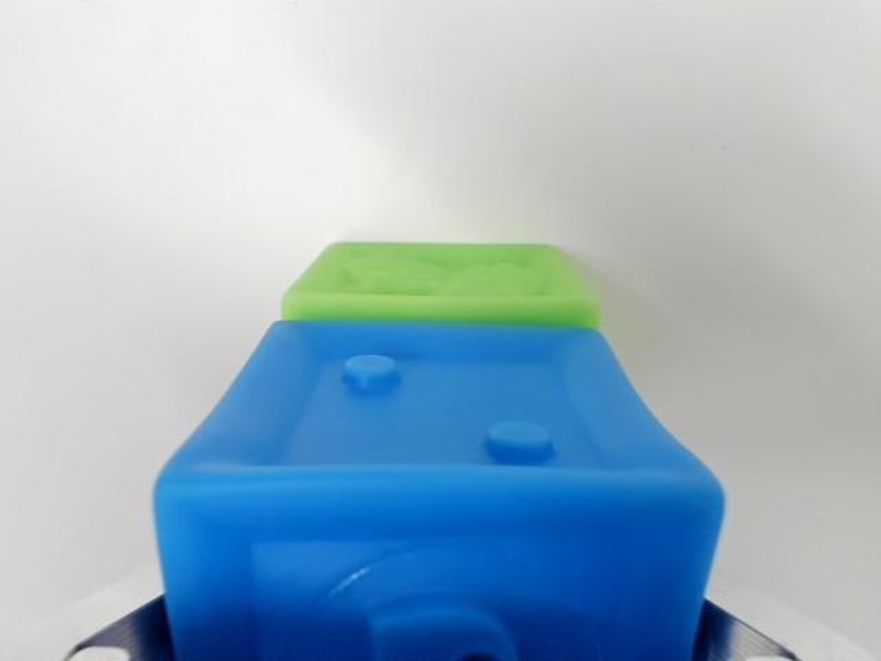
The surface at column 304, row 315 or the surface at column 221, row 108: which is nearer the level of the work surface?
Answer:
the surface at column 221, row 108
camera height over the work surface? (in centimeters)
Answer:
16.3 centimetres
